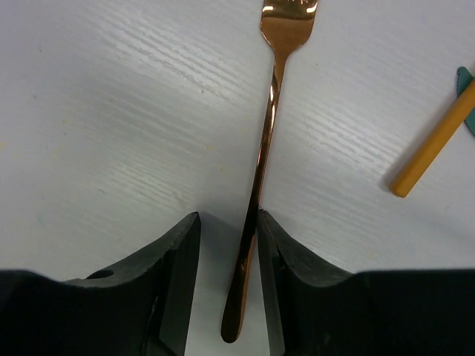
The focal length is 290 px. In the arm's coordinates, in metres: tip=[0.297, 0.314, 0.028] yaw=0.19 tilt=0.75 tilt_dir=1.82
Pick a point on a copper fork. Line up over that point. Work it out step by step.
Copper fork: pixel (287, 18)
Spot straight below the gripper: (228, 217)
Offset right in the image ≈ 0.028 m
Offset up in the image ≈ 0.092 m
Image right, in the arm's axes = (cos(yaw), sin(yaw)) = (cos(0.19), sin(0.19)) = (0.982, 0.189)
Image up, in the arm's axes = (-sin(yaw), cos(yaw)) = (-0.189, 0.982)
Move = offset right * image right + offset up * image up = 0.028 * (0.982, 0.189) + 0.092 * (-0.189, 0.982) = (0.010, 0.096) m
New position = tip + move = (0.297, 0.314) + (0.010, 0.096) = (0.307, 0.410) m
Length of the move = sqrt(0.010^2 + 0.096^2) = 0.097 m
Lined up before moving (within 0.02 m)? 0.097 >= 0.02, so no
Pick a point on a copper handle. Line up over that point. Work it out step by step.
Copper handle: pixel (233, 315)
Spot straight below the gripper: (228, 217)
Offset right in the image ≈ 0.000 m
Offset up in the image ≈ -0.056 m
Image right, in the arm's axes = (cos(yaw), sin(yaw)) = (cos(0.19), sin(0.19)) = (0.982, 0.189)
Image up, in the arm's axes = (-sin(yaw), cos(yaw)) = (-0.189, 0.982)
Move = offset right * image right + offset up * image up = 0.000 * (0.982, 0.189) + (-0.056) * (-0.189, 0.982) = (0.011, -0.055) m
New position = tip + move = (0.297, 0.314) + (0.011, -0.055) = (0.308, 0.259) m
Length of the move = sqrt(0.011^2 + (-0.055)^2) = 0.056 m
Lined up before moving (within 0.02 m)? 0.056 >= 0.02, so no
